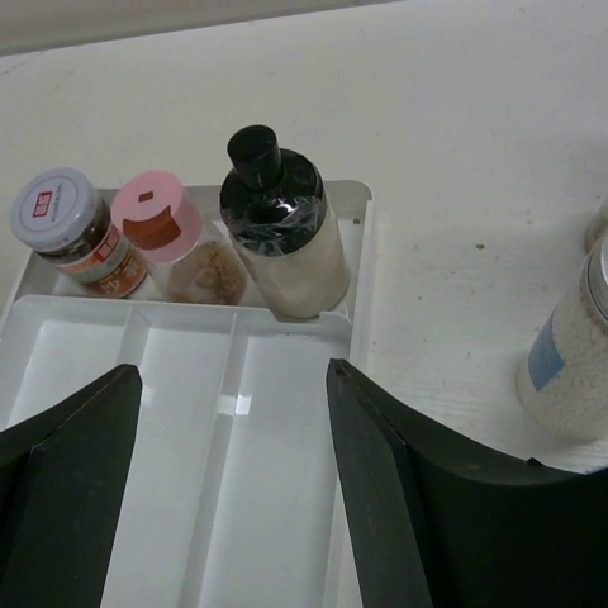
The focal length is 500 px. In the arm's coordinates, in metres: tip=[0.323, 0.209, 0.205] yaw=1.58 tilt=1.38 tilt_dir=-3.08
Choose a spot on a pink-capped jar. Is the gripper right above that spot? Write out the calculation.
Pink-capped jar: pixel (194, 266)
Where the gripper would land: (328, 476)
Error right in the image: about -0.065 m
Error up in the image: about 0.124 m
Image right, in the arm's axes = (cos(yaw), sin(yaw)) = (cos(1.58), sin(1.58)) = (-0.009, 1.000)
Image up, in the arm's axes = (-sin(yaw), cos(yaw)) = (-1.000, -0.009)
Move = error right * image right + error up * image up = -0.065 * (-0.009, 1.000) + 0.124 * (-1.000, -0.009) = (-0.123, -0.066) m
Goal = tip + move = (0.323, 0.209) + (-0.123, -0.066) = (0.200, 0.143) m
Distance to move = sqrt((-0.123)^2 + (-0.066)^2) = 0.140 m
Lined up (within 0.02 m)? 0.140 >= 0.02, so no
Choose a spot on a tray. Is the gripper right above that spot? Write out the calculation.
Tray: pixel (231, 513)
Where the gripper would land: (328, 476)
Error right in the image: about -0.062 m
Error up in the image: about -0.018 m
Image right, in the arm's axes = (cos(yaw), sin(yaw)) = (cos(1.58), sin(1.58)) = (-0.009, 1.000)
Image up, in the arm's axes = (-sin(yaw), cos(yaw)) = (-1.000, -0.009)
Move = error right * image right + error up * image up = -0.062 * (-0.009, 1.000) + (-0.018) * (-1.000, -0.009) = (0.019, -0.062) m
Goal = tip + move = (0.323, 0.209) + (0.019, -0.062) = (0.342, 0.147) m
Distance to move = sqrt(0.019^2 + (-0.062)^2) = 0.065 m
Lined up (within 0.02 m)? 0.065 >= 0.02, so no
